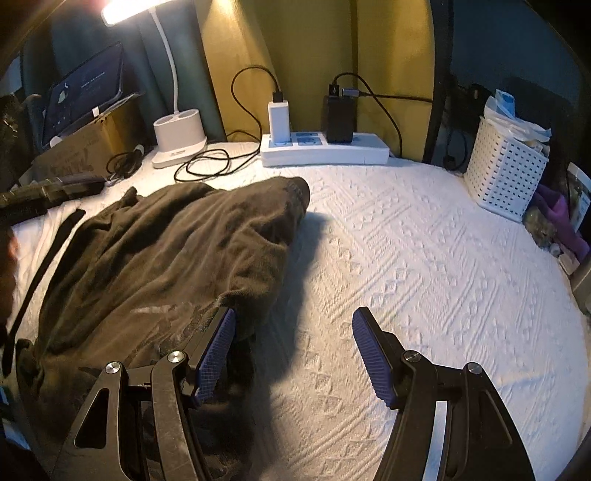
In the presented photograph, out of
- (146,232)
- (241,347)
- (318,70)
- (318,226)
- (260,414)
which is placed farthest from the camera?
(318,70)

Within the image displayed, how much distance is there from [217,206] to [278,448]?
0.174 m

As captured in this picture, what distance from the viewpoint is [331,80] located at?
0.846 feet

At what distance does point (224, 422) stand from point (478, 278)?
24.1cm

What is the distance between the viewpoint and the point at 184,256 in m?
0.155

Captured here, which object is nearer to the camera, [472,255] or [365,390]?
[365,390]

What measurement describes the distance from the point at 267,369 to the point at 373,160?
0.965ft

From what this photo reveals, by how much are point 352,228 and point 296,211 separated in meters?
0.066

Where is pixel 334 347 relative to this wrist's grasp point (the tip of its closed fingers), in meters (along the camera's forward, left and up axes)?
(0.011, -0.025, -0.026)

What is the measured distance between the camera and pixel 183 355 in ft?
0.228

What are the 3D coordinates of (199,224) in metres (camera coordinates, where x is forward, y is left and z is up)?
(0.166, 0.074, 0.023)

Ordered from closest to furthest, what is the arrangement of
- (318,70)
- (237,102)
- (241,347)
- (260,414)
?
(260,414) → (241,347) → (318,70) → (237,102)

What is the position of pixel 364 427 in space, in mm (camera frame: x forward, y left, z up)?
(103, -42, -105)

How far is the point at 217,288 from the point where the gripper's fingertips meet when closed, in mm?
52

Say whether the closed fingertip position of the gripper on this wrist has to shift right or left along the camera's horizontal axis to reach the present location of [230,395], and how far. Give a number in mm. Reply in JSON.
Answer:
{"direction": "left", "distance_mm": 41}

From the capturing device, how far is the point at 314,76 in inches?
10.04

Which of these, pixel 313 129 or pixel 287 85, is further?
pixel 313 129

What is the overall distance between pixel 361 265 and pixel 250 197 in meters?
0.105

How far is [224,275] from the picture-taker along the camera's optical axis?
138 millimetres

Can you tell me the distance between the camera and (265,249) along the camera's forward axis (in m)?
0.144

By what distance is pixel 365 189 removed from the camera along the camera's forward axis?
25.6cm

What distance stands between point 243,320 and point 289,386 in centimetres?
5.1

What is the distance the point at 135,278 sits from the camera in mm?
155

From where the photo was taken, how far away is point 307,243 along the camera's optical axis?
0.203 metres

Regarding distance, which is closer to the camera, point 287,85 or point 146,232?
point 146,232

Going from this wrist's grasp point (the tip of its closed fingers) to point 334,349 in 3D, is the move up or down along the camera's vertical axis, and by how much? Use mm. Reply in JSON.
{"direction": "down", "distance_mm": 27}

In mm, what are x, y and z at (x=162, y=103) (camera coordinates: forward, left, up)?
(315, 256, 291)
